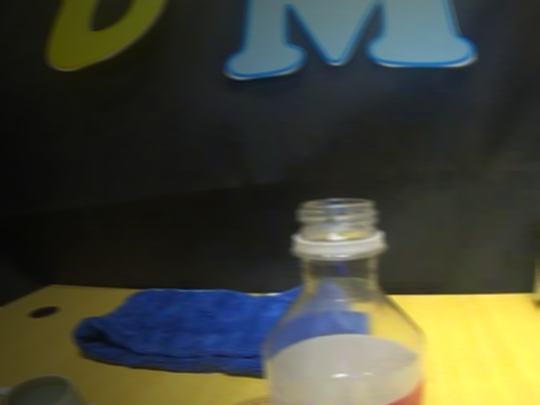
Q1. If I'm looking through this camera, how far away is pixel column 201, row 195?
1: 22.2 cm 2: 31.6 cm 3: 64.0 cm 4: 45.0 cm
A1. 3

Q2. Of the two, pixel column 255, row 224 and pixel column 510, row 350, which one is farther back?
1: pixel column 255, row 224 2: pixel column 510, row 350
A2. 1

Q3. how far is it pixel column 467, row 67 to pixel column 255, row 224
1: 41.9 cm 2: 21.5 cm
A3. 1

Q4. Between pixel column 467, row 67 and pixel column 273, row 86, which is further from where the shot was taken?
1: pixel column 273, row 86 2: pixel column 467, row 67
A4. 1

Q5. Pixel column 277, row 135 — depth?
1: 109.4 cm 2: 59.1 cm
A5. 2

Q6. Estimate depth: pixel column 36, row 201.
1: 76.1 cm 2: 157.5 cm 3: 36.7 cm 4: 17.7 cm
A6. 1

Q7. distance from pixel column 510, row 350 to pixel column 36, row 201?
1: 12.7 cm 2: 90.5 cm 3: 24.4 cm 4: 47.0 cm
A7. 2

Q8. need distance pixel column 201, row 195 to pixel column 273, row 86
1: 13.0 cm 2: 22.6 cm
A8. 2

